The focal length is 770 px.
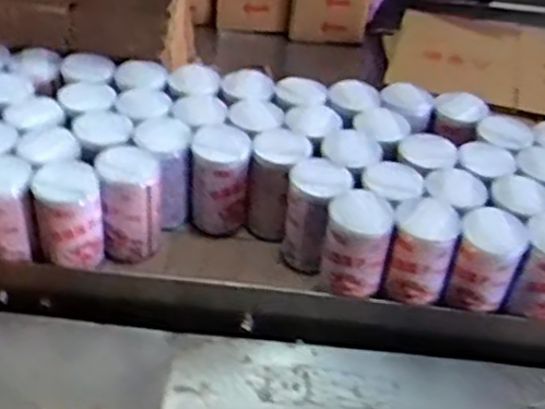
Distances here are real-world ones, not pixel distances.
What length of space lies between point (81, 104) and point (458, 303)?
462 millimetres

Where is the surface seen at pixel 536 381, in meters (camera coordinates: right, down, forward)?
(0.261, 0.174, 0.757)

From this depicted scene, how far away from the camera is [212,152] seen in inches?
31.74

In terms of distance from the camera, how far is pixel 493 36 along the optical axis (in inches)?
46.76

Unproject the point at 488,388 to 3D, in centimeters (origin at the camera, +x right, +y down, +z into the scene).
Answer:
(21.1, 18.0, 75.0)

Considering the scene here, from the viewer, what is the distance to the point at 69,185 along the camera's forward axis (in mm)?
751

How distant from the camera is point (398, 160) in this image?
80.8 centimetres

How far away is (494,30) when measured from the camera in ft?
4.013

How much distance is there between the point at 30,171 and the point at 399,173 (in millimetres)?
374

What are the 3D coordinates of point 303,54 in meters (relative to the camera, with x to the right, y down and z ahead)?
(0.050, -0.247, 1.261)

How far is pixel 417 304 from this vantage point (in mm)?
767

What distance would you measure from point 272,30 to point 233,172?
0.504 m

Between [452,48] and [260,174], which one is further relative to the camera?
[452,48]

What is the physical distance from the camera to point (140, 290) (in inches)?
33.22

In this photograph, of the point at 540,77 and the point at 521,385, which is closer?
the point at 521,385

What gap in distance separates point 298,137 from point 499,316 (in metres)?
0.281

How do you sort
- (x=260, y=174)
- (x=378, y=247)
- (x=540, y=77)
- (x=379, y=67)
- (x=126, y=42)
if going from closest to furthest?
1. (x=378, y=247)
2. (x=260, y=174)
3. (x=126, y=42)
4. (x=540, y=77)
5. (x=379, y=67)

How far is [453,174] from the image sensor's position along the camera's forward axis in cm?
78.4

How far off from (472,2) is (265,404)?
824 mm

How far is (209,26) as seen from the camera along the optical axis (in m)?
1.254

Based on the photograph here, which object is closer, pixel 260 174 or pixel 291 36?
pixel 260 174

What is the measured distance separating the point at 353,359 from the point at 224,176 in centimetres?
23.1

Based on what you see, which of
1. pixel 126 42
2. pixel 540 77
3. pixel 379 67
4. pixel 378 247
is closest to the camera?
pixel 378 247
